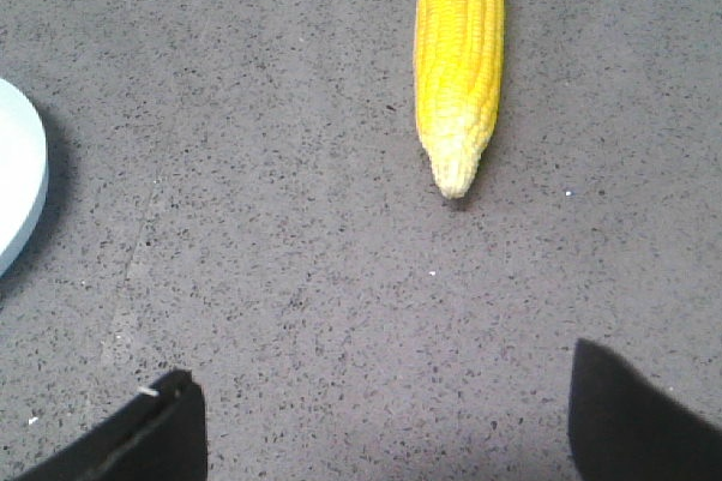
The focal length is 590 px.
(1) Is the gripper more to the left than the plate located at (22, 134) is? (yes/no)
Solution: no
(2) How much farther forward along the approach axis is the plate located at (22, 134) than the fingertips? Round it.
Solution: The approach-axis offset between the TCP and the plate located at (22, 134) is 9 in.
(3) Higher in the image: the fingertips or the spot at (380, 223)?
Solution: The spot at (380, 223) is higher in the image.
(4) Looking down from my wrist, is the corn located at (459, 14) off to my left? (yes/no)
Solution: no
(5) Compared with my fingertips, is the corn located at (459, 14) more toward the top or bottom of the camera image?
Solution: The corn located at (459, 14) is closer to the top edge than the fingertips.
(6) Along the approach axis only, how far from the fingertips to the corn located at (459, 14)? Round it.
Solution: Along the gripper's pointing direction, the corn located at (459, 14) lies ahead of the fingertips by 10 in.
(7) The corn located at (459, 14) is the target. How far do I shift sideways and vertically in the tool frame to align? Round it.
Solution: To center the corn located at (459, 14) on the tool axis, the gripper moves 2 in to the right and 3 in up.
